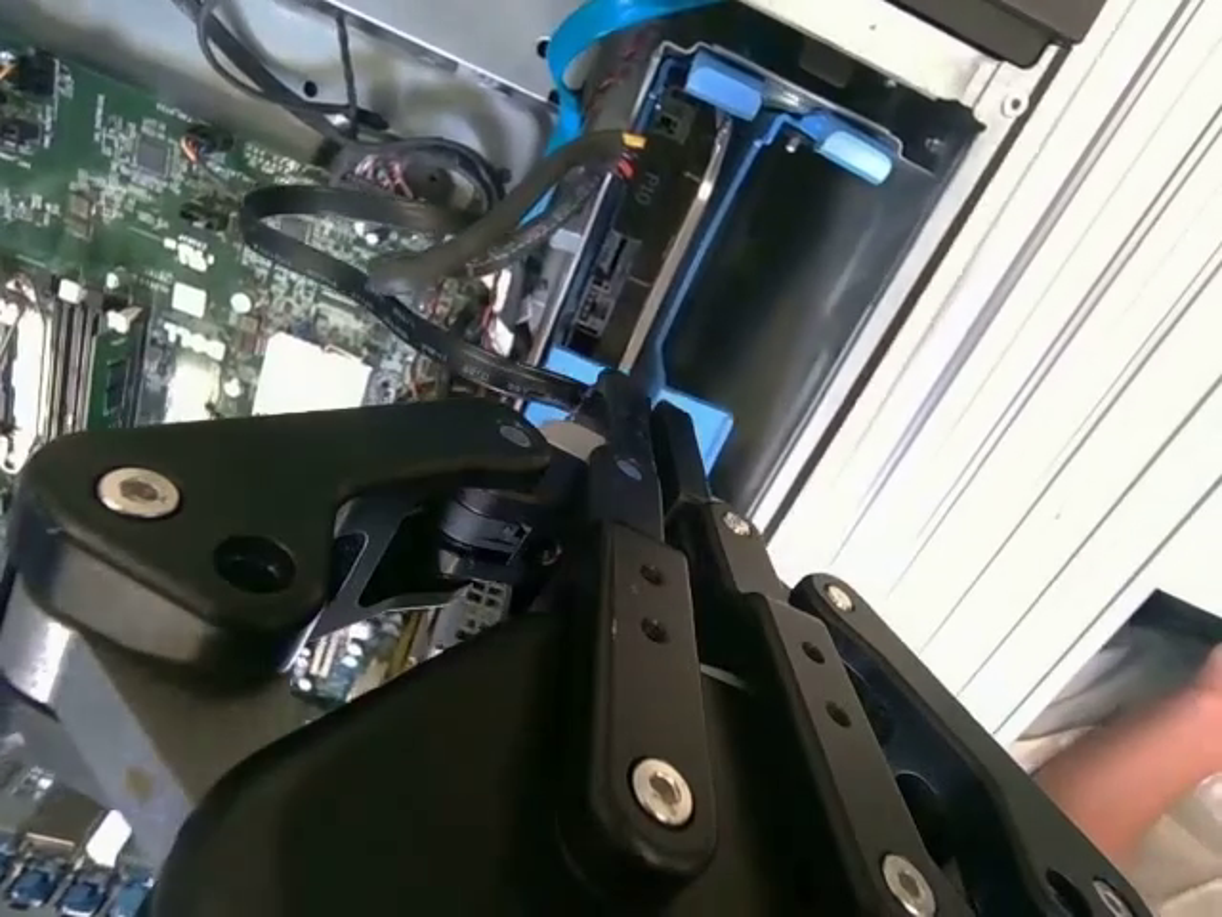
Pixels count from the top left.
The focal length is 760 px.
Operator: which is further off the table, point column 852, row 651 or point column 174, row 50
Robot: Point column 852, row 651.
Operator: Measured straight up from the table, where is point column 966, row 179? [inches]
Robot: 6.4 inches.
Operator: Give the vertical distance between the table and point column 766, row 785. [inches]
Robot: 10.9 inches.
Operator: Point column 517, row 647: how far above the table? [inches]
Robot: 10.5 inches.
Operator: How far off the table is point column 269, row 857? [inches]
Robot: 11.7 inches.
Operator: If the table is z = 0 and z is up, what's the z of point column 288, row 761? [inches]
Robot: 11.4 inches.
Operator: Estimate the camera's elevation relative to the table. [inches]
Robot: 13.1 inches.
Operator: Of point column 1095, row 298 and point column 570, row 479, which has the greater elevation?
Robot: Point column 570, row 479.
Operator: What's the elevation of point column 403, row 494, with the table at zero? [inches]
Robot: 9.9 inches.
